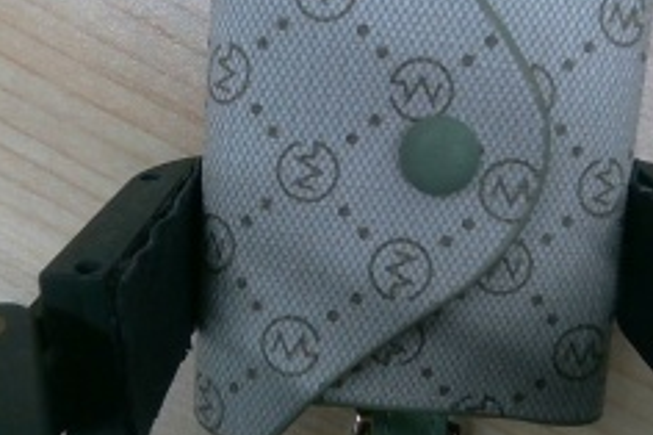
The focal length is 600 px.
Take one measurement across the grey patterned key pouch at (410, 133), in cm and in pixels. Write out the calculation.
Physical span ≈ 5.2 cm
Endpoints: (209, 125), (632, 142)
Span in pixels = sqrt((632 - 209)^2 + (142 - 125)^2) = 423 px
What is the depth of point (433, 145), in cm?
6.8
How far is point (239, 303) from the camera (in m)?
0.07
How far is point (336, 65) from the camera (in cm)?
6.9
